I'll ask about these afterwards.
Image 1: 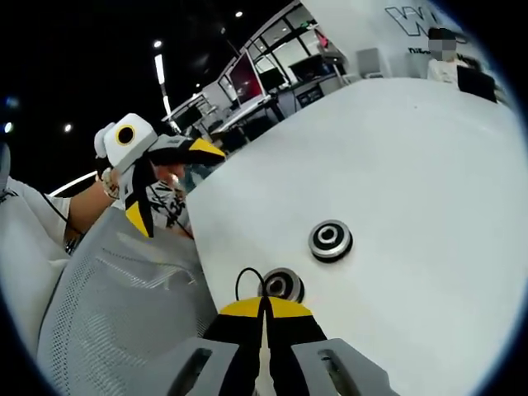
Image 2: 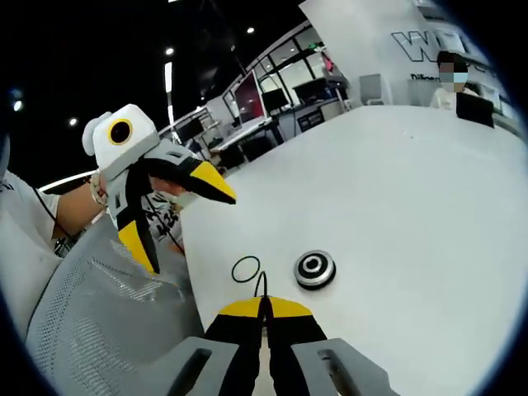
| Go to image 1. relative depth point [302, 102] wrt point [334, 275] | 164.7 centimetres |
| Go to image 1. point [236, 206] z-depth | 32.1 centimetres |
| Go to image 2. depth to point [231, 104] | 491.9 centimetres |
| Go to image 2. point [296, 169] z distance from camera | 42.0 centimetres |
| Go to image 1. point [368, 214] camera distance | 17.1 centimetres |
